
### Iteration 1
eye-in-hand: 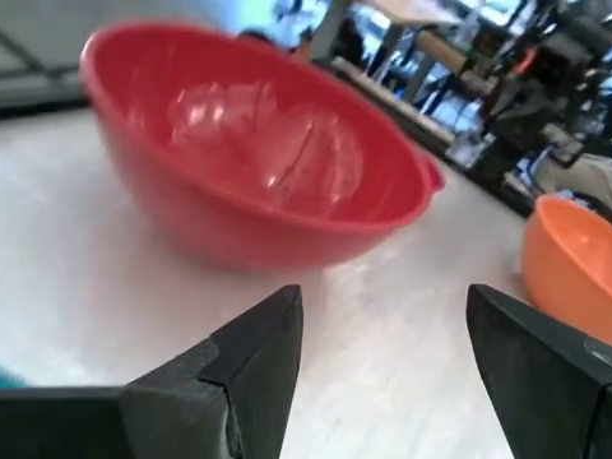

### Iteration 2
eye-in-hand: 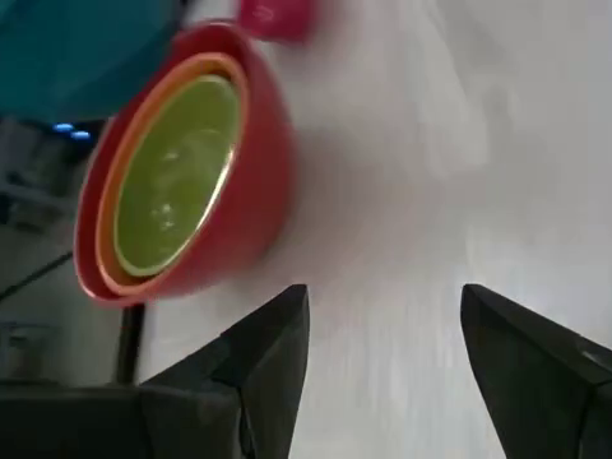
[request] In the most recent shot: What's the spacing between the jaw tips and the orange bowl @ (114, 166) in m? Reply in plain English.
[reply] Measured at the fingertips, my distance to the orange bowl @ (114, 166) is 0.346 metres.
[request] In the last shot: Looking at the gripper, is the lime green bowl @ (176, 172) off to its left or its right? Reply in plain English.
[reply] To line up with the lime green bowl @ (176, 172), the gripper must shift left.
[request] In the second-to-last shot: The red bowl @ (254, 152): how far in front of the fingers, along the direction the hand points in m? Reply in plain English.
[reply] The approach depth from the fingertips to the red bowl @ (254, 152) is about 0.291 metres.
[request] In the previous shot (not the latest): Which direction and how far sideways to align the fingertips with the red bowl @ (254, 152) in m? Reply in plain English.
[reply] With respect to the gripper tips, the lateral displacement of the red bowl @ (254, 152) is 0.097 metres left.
